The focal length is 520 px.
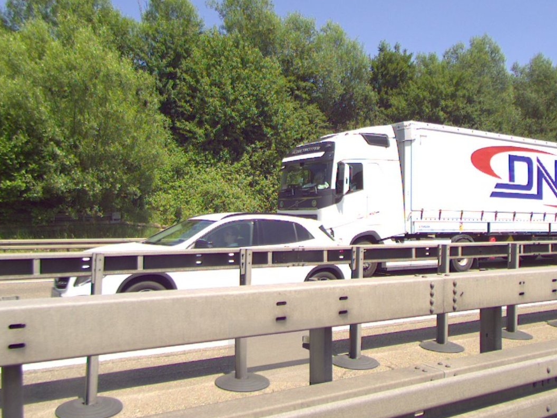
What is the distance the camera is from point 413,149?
14.6 metres

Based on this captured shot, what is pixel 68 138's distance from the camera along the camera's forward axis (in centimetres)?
2008

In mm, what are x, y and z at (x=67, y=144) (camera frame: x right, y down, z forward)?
(-8794, -2567, 21282)

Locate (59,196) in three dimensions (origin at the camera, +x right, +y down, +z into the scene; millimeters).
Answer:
(-9287, -519, 21582)

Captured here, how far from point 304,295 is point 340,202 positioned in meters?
9.19

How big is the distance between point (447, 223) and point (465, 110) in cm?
2176

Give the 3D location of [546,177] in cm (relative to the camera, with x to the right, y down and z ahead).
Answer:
(914, -103, 1816)

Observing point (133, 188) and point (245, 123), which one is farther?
point (245, 123)

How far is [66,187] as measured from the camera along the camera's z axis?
22420mm

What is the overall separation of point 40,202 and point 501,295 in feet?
71.5

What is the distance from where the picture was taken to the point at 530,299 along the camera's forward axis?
314 centimetres

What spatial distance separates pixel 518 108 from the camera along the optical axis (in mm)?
49376

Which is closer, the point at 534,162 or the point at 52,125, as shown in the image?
the point at 534,162

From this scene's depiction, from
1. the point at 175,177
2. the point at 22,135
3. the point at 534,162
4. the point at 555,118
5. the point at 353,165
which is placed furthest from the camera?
the point at 555,118

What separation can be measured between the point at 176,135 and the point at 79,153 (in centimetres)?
796

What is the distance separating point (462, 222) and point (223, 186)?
14.2 metres

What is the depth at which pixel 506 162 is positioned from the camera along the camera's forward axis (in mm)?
16837

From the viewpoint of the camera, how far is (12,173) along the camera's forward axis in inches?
761

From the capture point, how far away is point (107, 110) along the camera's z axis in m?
20.1

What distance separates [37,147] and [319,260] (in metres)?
18.3

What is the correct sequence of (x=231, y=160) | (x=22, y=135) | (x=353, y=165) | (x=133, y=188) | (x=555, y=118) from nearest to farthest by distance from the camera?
(x=353, y=165)
(x=22, y=135)
(x=133, y=188)
(x=231, y=160)
(x=555, y=118)

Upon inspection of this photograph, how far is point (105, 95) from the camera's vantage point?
2217cm

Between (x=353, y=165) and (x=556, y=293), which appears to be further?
(x=353, y=165)
